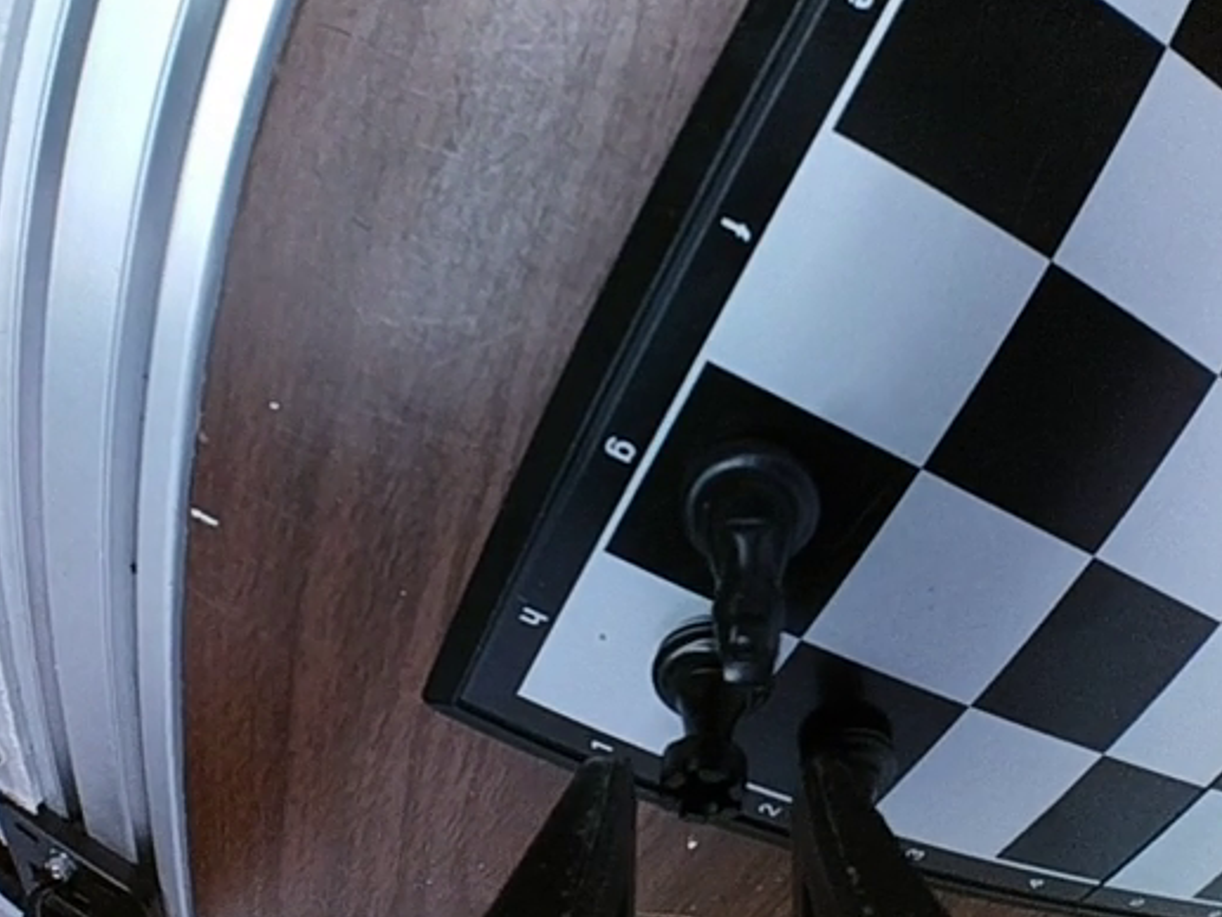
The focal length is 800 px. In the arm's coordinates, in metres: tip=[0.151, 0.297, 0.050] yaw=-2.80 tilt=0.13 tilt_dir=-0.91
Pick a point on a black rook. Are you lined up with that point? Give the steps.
Black rook: at (700, 722)
Going straight down, the gripper lands at: (713, 802)
Error right in the picture ≈ -0.002 m
Error up in the picture ≈ 0.010 m
Picture right, in the arm's axes = (cos(yaw), sin(yaw)) = (cos(-2.80), sin(-2.80)) = (-0.942, -0.335)
Picture up, in the arm's axes = (-sin(yaw), cos(yaw)) = (0.335, -0.942)
Move = error right · picture right + error up · picture up = -0.002 · (-0.942, -0.335) + 0.010 · (0.335, -0.942) = (0.005, -0.009) m
New position = tip + move = (0.151, 0.297) + (0.005, -0.009) = (0.156, 0.288) m
Length of the move = √(0.005² + (-0.009)²) = 0.010 m
Lined up (within 0.02 m)? 0.010 < 0.02, so yes
